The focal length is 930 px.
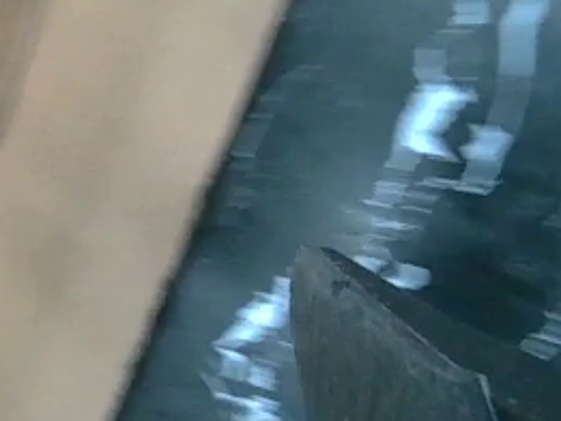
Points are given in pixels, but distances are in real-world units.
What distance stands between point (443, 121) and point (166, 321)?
81 mm

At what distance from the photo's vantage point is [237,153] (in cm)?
21.8

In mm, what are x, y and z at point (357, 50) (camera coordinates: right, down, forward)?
(16, -35, 207)

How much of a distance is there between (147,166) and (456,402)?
14.3 cm

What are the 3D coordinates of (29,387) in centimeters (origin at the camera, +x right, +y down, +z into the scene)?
(-6.8, 4.8, 24.5)

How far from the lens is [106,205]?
229 millimetres

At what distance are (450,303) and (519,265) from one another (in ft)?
0.05

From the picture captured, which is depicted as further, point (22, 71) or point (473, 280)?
point (22, 71)

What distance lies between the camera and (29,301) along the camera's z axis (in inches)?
9.49

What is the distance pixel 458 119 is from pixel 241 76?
4.7cm

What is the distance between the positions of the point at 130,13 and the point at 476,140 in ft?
0.27

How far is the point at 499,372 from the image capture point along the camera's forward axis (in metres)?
0.10

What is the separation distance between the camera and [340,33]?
0.21 meters

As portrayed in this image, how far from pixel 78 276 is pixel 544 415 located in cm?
16.8

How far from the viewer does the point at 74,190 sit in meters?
0.23

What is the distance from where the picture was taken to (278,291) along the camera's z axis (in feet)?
0.73

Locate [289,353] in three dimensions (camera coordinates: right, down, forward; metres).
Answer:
(0.001, 0.033, 0.224)

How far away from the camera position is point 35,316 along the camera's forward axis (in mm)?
241

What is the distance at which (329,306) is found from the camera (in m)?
0.13
